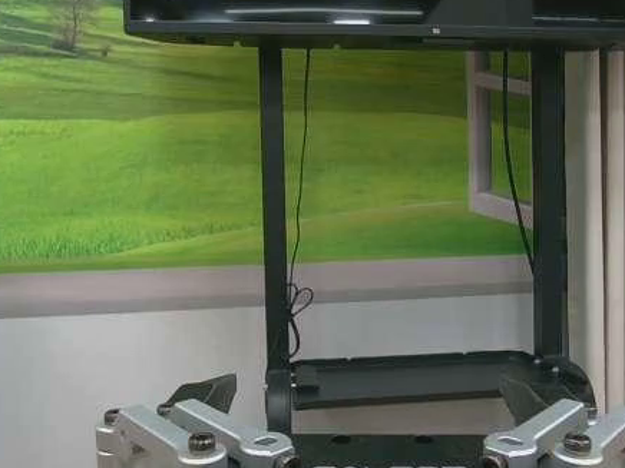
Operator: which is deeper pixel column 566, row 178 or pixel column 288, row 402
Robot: That's pixel column 566, row 178.
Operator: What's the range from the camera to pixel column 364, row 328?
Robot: Around 1136 mm.
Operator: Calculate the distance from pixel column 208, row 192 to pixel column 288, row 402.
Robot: About 439 mm apart.
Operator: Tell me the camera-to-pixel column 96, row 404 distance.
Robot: Somewhere near 1074 mm.
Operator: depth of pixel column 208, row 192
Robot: It's 1100 mm away.
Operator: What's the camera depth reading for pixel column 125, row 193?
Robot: It's about 1085 mm away.
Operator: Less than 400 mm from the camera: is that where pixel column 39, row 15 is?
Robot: No.
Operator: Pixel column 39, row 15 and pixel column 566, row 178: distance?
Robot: Best guess: 1043 mm.
